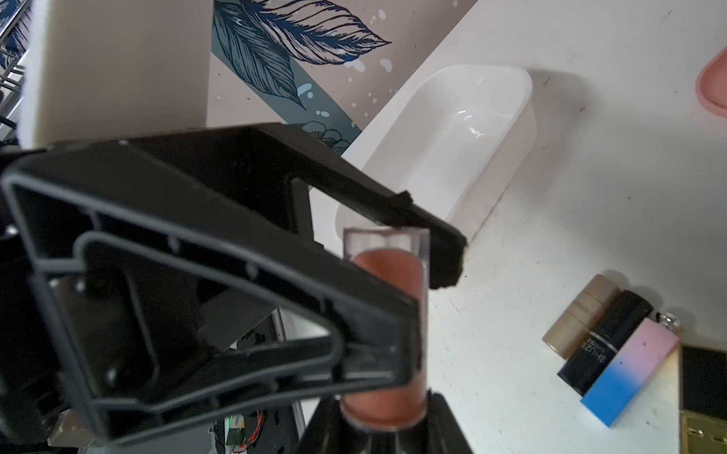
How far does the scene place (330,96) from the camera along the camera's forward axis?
600mm

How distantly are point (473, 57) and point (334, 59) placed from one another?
23.7 centimetres

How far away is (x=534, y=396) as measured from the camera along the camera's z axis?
24.7 centimetres

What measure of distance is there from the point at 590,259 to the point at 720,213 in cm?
8.6

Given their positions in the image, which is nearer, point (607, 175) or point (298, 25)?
point (607, 175)

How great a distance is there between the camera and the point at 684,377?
184 millimetres

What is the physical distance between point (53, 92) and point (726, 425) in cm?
30.9

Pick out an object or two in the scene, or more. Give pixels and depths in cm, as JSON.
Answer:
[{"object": "white storage box", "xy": [525, 87], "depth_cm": 30.2}]

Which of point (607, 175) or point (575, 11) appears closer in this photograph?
point (607, 175)

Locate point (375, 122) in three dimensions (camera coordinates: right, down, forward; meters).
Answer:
(0.022, -0.170, 0.565)

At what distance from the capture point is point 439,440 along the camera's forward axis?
2.90 inches

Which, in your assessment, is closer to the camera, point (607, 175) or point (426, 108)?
point (607, 175)

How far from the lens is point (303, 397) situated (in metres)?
0.070

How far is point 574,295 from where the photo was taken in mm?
259

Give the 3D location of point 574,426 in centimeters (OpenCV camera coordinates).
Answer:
(14.9, 13.1, 22.5)

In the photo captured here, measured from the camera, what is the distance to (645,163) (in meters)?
0.266

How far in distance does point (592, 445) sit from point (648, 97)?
0.921 ft

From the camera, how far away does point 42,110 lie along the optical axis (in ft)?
0.259
